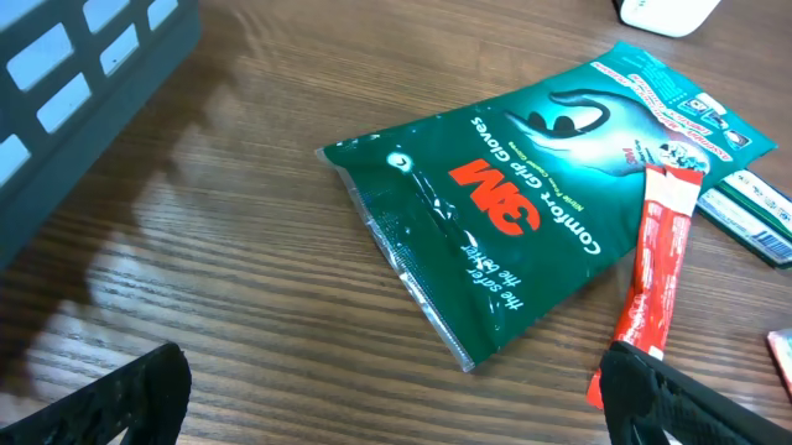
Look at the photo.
The green-and-white packet located at 755,211 lies to the gripper's right.
The green bag located at 532,197 lies to the gripper's right.
The red stick located at 655,267 lies to the gripper's right.
Along where the gripper points, the separation between its tips and the green-and-white packet located at 755,211 is 168 mm.
The approach-axis offset between the TCP and the green bag located at 532,197 is 143 mm.
Along where the gripper points, the separation between its tips and the red stick located at 655,267 is 111 mm.
